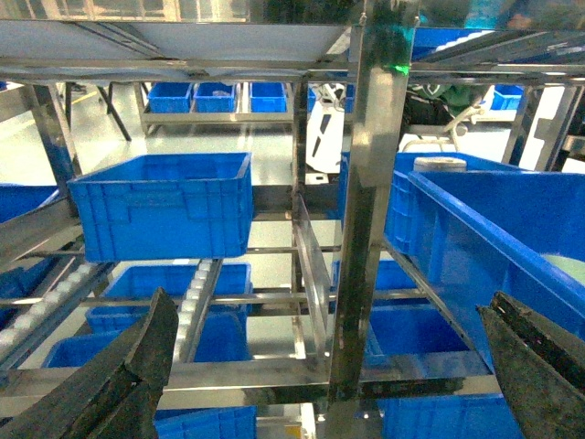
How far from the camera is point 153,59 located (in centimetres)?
47.7

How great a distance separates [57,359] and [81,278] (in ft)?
0.94

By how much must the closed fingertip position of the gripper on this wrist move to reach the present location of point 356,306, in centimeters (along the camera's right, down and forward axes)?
(4.6, 5.7, 27.5)

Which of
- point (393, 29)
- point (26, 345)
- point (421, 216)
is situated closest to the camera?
point (393, 29)

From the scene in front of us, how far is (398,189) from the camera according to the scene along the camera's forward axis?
29.79 inches

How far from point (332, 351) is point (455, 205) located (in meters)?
0.26

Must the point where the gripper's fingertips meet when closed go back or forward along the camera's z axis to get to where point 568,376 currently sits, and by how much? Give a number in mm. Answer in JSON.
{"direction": "back", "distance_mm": 27}

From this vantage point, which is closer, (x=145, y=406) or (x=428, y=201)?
(x=145, y=406)

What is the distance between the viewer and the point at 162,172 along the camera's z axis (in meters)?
1.07

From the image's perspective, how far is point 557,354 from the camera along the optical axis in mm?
78

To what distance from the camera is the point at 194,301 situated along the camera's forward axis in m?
0.60

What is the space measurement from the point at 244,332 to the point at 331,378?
61.1 centimetres

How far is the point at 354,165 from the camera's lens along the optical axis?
29.8 centimetres

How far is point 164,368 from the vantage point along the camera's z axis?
0.303ft

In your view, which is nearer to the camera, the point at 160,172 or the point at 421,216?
the point at 421,216

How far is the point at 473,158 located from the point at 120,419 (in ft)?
3.64

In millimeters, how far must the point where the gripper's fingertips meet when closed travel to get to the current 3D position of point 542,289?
318

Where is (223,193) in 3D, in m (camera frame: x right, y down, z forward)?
(-0.150, -0.065, 0.696)

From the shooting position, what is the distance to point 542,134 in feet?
3.69

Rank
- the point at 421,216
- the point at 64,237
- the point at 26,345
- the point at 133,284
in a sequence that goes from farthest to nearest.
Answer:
the point at 133,284
the point at 64,237
the point at 421,216
the point at 26,345

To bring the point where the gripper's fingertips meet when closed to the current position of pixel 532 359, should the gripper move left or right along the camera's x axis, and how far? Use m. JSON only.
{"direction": "right", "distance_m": 0.040}

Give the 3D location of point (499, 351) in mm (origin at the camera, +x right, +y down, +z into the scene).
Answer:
(51, 32, 95)

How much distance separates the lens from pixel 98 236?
27.59 inches

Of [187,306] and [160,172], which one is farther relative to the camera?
[160,172]

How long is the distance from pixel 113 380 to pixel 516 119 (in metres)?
1.24

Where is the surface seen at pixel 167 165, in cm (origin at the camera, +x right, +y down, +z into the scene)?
(-39.2, -18.3, 106.5)
